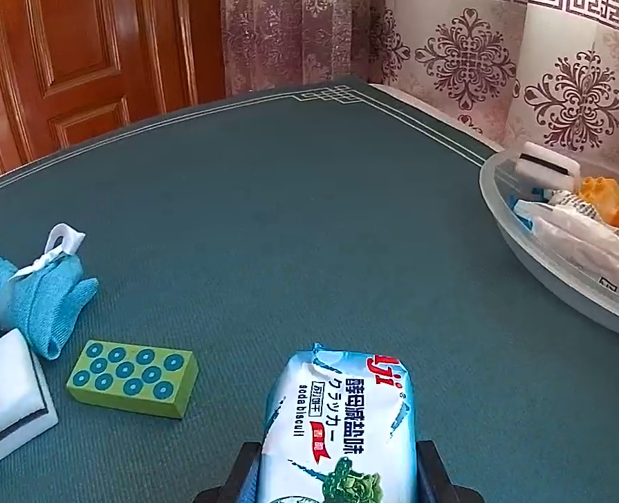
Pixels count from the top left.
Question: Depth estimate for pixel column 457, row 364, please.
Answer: Roughly 19.2 centimeters from the viewpoint.

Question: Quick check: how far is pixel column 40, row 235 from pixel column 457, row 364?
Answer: roughly 32.3 centimeters

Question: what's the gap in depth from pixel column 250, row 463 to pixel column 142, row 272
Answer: The gap is 16.1 centimeters.

